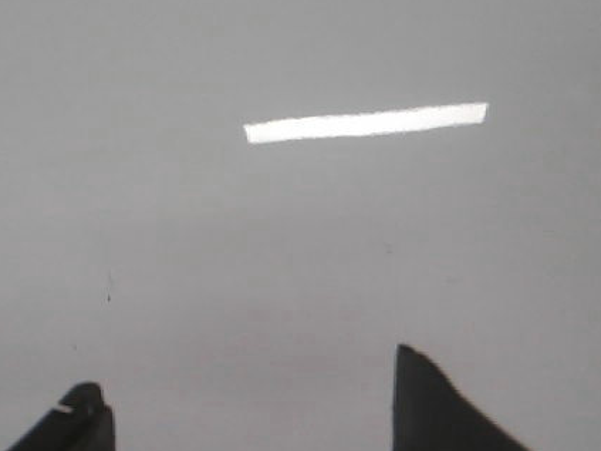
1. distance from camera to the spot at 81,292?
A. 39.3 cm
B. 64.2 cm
A
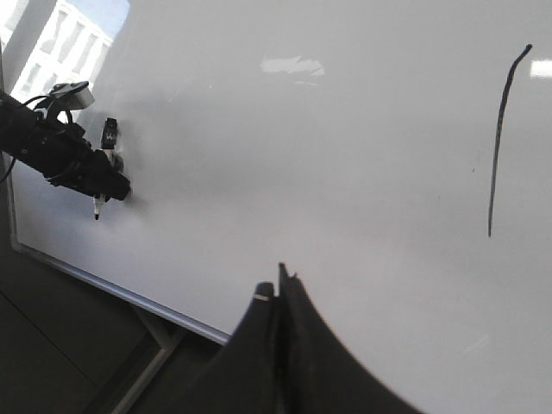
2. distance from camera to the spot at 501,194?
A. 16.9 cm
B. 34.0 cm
B
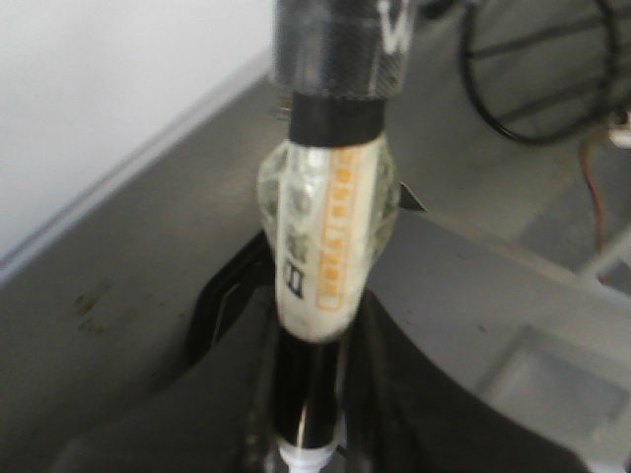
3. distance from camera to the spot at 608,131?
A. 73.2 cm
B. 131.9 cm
B
